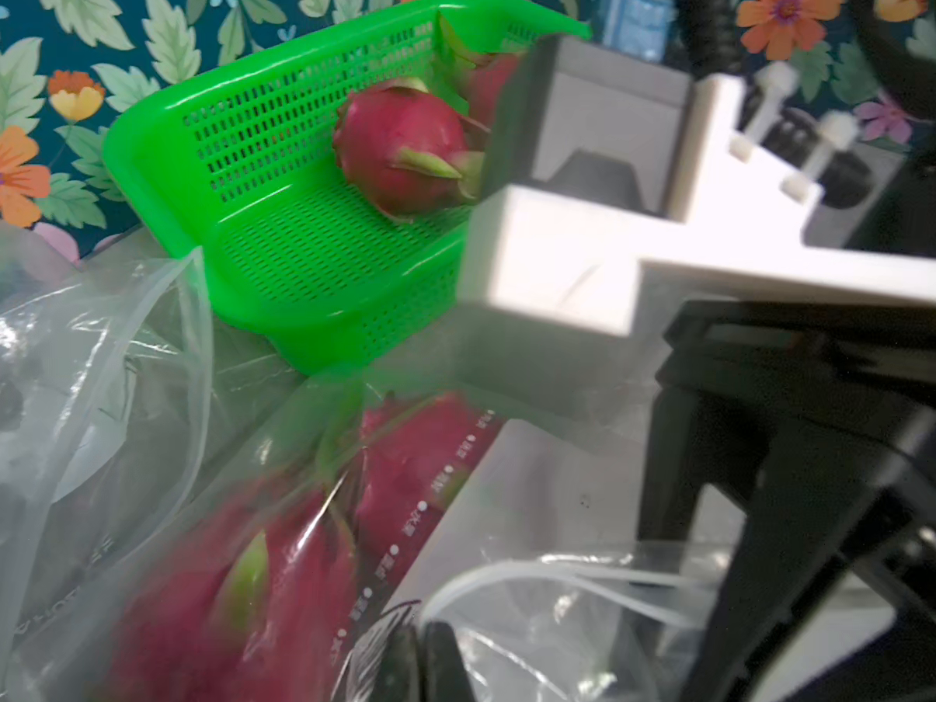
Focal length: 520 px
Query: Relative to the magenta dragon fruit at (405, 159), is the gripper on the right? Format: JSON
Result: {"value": true}
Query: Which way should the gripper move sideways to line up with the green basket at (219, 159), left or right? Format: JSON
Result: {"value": "left"}
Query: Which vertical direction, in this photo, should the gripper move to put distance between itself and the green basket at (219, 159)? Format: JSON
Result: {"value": "down"}
